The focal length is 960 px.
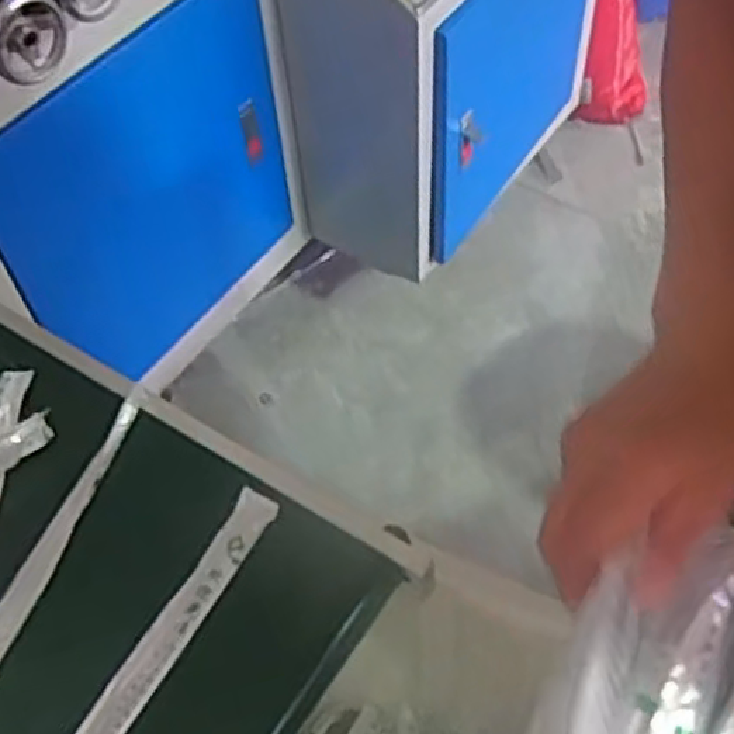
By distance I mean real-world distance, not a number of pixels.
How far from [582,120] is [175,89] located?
0.773 meters

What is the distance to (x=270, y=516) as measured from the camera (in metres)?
0.653

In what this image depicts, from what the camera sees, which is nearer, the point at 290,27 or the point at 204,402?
the point at 290,27

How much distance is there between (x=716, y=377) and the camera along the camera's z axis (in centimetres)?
36.2

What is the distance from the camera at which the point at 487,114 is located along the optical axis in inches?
43.70

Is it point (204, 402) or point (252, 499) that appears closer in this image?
point (252, 499)

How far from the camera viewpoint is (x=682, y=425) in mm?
352

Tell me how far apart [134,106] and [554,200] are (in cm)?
73.3

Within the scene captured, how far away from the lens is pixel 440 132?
1.065 metres

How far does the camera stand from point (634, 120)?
152.1 centimetres

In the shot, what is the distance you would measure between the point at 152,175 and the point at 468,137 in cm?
35.6

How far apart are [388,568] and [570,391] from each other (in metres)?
0.667

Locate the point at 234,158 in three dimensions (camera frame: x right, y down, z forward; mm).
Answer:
(-148, -237, 1103)

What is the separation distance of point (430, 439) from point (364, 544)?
1.948ft

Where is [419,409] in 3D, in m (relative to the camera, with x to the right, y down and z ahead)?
(0.072, 0.057, 1.267)

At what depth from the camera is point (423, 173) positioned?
1098 mm

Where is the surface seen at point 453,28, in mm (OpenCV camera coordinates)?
(89, -342, 963)

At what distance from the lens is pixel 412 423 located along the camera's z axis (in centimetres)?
125.1

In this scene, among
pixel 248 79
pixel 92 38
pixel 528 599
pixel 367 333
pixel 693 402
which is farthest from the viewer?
pixel 367 333

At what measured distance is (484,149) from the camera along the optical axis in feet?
3.778

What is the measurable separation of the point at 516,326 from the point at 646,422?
100.3 centimetres

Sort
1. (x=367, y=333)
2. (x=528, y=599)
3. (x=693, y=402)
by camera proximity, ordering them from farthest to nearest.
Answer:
(x=367, y=333) > (x=528, y=599) > (x=693, y=402)

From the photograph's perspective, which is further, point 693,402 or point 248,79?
point 248,79
